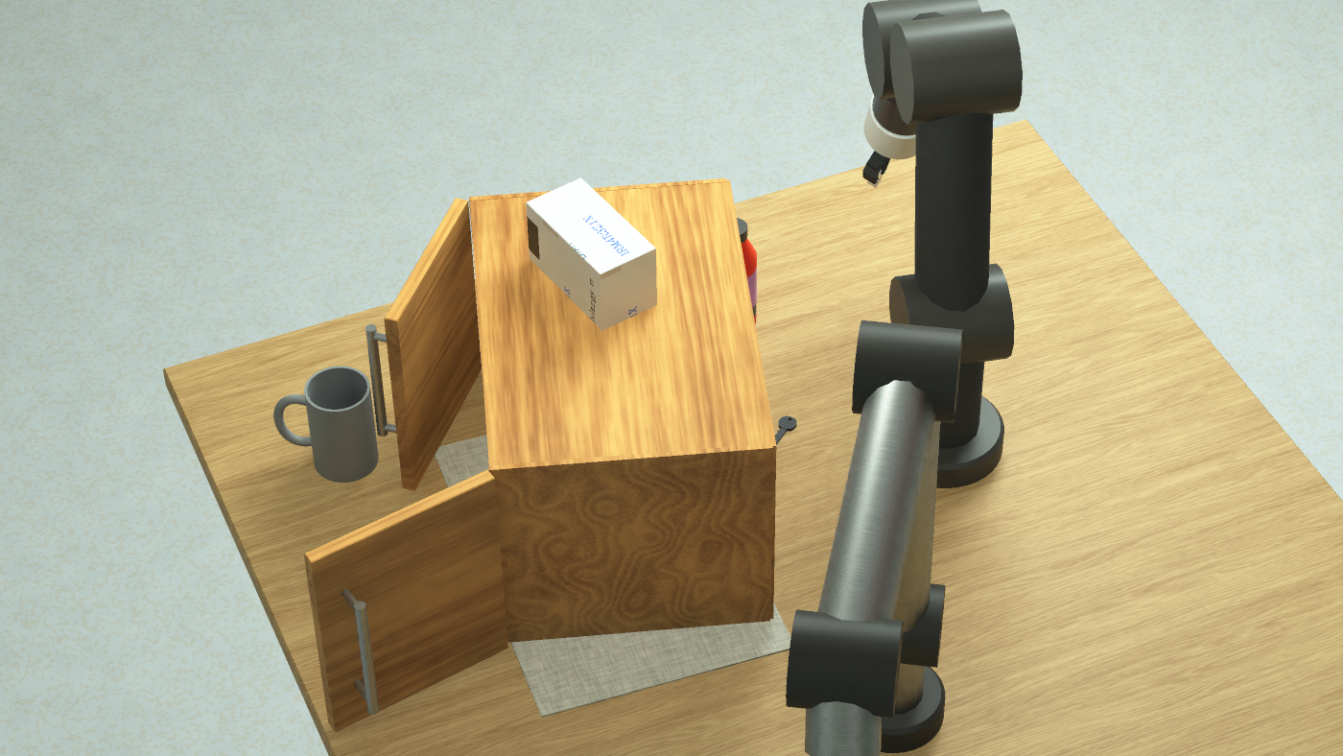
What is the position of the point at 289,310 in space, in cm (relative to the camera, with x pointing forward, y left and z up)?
(444.9, 58.1, 10.3)

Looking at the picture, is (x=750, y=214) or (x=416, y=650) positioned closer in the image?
(x=416, y=650)

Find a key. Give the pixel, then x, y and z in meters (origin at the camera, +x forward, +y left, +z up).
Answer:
(785, 427), at (3.081, -0.120, -0.052)

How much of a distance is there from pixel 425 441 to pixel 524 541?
0.28 meters

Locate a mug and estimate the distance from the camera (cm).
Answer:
[336,423], 297.6 cm

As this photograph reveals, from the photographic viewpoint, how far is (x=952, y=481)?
3006 millimetres

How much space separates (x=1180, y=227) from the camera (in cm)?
456.1

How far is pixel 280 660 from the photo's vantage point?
394.3 centimetres

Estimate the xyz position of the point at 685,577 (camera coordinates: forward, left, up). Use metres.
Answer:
(2.830, -0.013, -0.192)

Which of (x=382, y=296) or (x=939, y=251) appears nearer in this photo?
(x=939, y=251)

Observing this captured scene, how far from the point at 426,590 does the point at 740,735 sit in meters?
0.33

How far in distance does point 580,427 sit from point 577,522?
0.09 meters

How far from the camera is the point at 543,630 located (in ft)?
9.40

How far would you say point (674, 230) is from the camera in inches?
115.96

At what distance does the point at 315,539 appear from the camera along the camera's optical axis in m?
2.98

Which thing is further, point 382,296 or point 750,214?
point 382,296

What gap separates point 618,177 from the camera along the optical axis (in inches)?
183.70

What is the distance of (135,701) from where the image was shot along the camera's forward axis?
3.89 m

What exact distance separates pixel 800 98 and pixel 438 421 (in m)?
1.89
